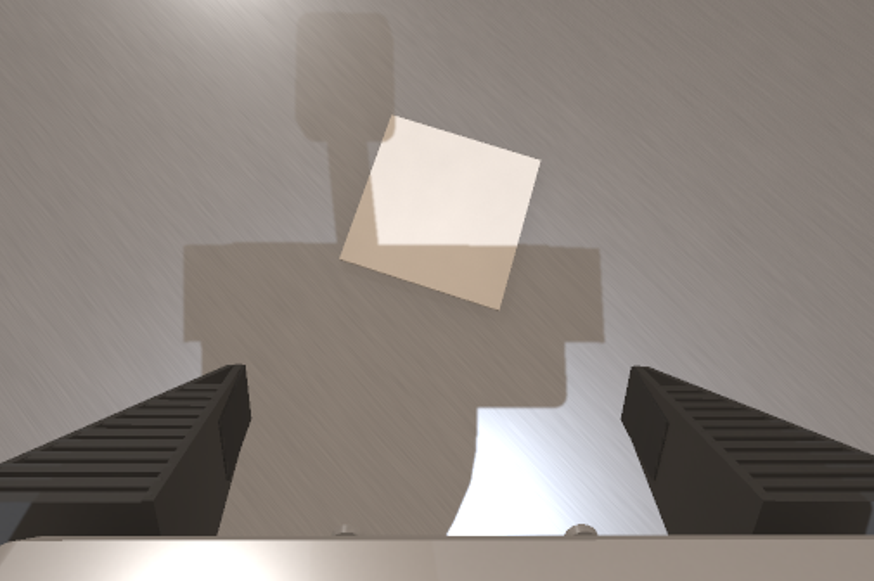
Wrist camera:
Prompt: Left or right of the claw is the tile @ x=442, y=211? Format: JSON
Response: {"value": "right"}

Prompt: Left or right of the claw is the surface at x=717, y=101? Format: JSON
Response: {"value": "right"}

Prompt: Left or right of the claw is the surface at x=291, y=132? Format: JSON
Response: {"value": "left"}

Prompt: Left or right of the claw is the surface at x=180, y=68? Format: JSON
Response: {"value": "left"}

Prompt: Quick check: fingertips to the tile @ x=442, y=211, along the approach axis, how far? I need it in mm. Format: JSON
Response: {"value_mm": 156}

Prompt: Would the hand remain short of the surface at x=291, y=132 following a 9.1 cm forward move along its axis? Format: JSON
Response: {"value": true}

